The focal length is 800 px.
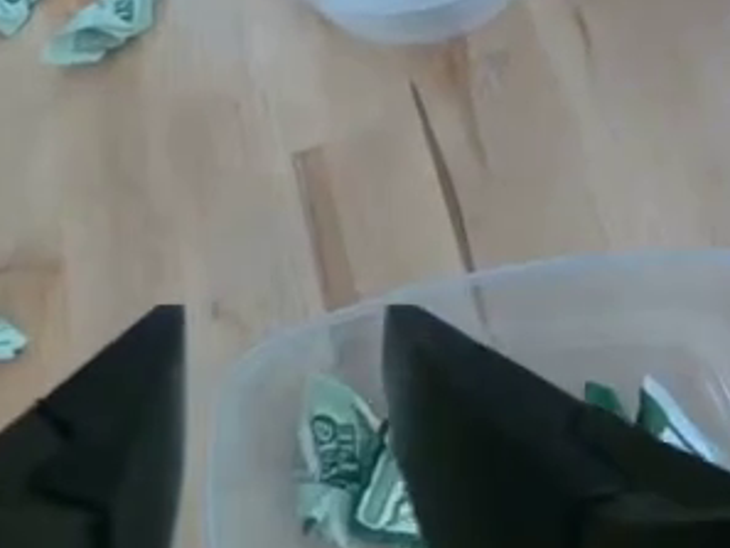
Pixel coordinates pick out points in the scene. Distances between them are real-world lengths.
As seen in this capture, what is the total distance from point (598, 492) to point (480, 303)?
17.9 cm

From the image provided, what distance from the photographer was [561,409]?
81 mm

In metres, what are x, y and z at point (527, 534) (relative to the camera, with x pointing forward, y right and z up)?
(0.074, 0.014, -0.022)

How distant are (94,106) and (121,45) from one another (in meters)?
0.027

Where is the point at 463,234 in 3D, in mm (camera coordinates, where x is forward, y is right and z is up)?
(251, 29, 12)

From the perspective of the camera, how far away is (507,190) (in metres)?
0.253

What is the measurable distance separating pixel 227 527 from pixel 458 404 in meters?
0.173

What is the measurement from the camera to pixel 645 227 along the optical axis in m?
0.243

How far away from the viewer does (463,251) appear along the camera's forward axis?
0.250 metres

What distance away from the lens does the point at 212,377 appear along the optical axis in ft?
0.827

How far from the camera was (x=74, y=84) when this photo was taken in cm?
29.6

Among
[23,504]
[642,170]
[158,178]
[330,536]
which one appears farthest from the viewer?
[158,178]

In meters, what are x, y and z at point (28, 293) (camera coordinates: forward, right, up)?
(0.272, -0.120, -0.008)

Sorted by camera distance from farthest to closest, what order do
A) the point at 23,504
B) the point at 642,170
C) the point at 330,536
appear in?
the point at 642,170 → the point at 330,536 → the point at 23,504

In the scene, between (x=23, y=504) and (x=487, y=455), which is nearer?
(x=23, y=504)

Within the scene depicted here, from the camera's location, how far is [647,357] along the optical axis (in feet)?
0.762

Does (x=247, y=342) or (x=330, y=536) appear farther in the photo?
(x=247, y=342)

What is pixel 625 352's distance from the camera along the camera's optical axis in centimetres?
23.3

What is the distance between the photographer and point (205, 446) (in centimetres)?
24.6

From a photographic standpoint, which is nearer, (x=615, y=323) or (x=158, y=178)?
(x=615, y=323)

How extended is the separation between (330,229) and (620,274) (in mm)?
85

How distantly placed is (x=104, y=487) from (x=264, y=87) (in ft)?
0.771
